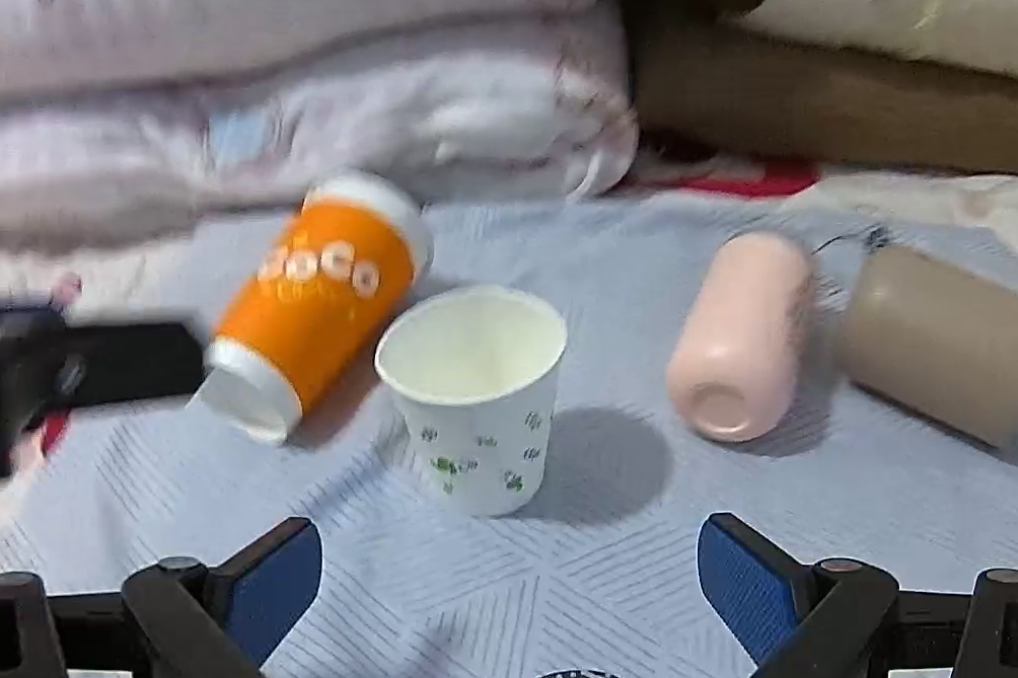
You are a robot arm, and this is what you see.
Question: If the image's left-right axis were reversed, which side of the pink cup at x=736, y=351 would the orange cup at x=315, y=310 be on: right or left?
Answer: Right

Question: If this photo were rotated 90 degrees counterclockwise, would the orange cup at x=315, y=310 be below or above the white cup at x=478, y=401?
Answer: Below

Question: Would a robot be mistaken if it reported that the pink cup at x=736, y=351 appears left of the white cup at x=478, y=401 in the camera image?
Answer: Yes

